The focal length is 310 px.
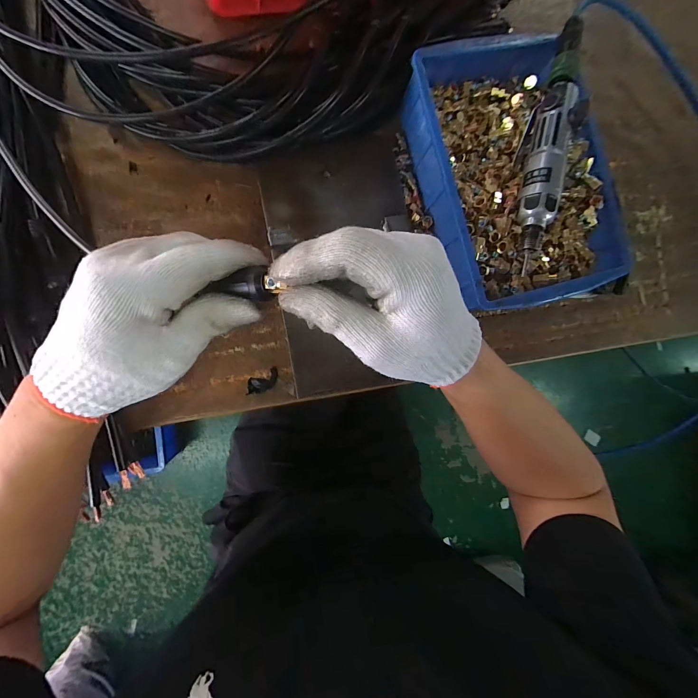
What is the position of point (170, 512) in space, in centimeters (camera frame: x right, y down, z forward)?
(-58.7, 53.9, 103.8)

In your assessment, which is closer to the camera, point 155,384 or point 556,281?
point 155,384

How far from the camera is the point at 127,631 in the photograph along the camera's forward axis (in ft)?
3.25

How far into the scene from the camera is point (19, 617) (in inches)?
9.50

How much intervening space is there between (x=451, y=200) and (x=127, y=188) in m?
0.36

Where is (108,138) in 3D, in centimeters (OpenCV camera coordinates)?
(-26.9, -23.5, 35.3)

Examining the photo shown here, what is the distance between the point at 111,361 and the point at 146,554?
1.20 meters

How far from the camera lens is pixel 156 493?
3.400ft

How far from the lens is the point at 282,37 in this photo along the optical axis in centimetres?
34.8

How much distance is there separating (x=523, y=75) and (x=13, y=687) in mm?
750

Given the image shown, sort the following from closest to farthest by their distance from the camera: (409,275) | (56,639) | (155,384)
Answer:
(409,275)
(155,384)
(56,639)

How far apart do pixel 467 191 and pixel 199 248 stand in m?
0.30

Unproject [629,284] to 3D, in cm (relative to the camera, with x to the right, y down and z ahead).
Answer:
(42.6, -9.8, 47.8)

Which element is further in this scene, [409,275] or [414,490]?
[414,490]

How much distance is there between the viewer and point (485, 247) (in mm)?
356

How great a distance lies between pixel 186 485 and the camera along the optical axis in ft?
3.44

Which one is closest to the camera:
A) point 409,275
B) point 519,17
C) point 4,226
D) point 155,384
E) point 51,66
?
point 409,275

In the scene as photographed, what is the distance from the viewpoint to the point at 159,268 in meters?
0.17

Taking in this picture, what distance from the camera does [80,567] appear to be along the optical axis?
1.00 meters

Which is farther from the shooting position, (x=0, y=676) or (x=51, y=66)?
(x=51, y=66)

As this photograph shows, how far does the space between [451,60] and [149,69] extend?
32.5cm

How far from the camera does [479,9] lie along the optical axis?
0.41 meters

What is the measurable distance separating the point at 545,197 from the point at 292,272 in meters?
0.30
